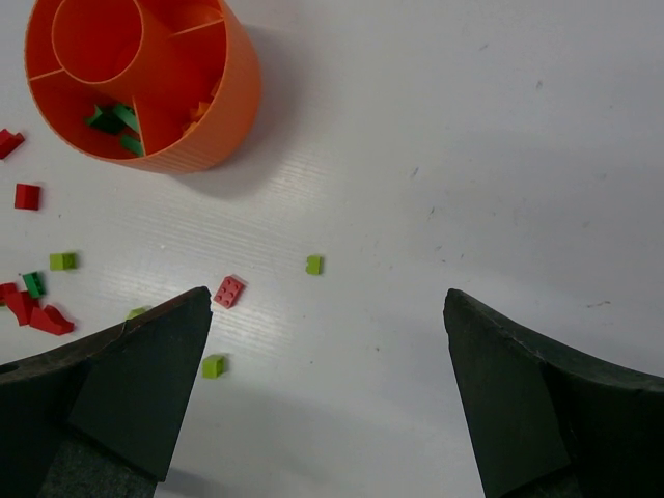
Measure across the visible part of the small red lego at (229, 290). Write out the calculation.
Actual size ≈ 2.5 cm
Endpoints: (222, 304), (236, 279)
Size in the image = √((236 - 222)² + (304 - 279)²) = 29 px
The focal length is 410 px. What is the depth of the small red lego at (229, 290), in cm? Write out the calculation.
Distance from the camera = focal length × actual size / size in the image = 410 × 2.5 / 29 = 35.3 cm
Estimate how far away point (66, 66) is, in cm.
25.2
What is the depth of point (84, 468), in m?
0.078
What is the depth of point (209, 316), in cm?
15.0
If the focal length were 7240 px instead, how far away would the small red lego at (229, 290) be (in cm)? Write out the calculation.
Distance from the camera = focal length × actual size / size in the image = 7240 × 2.5 / 29 = 624.1 cm
